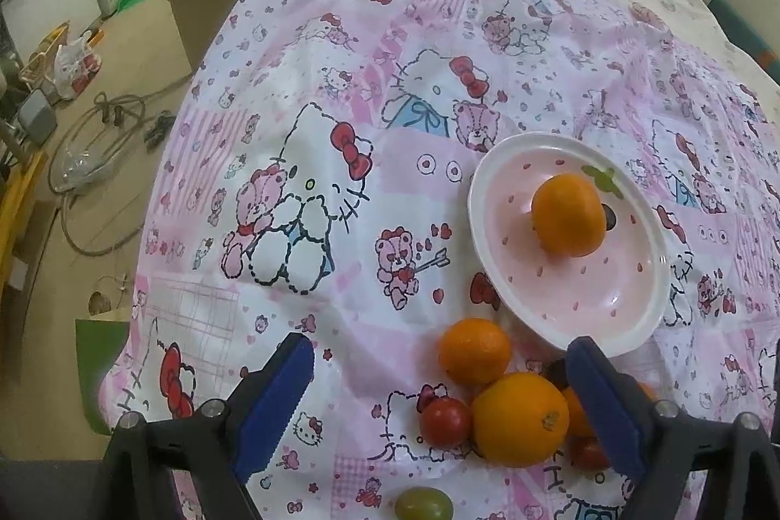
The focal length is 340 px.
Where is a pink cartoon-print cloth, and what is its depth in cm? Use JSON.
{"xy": [344, 106], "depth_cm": 24.1}
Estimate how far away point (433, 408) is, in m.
0.18
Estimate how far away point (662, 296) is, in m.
0.24
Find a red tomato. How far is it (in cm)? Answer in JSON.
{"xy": [444, 422], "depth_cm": 17.2}
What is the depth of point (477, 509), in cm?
16.4
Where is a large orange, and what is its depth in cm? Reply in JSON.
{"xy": [568, 217], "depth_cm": 22.4}
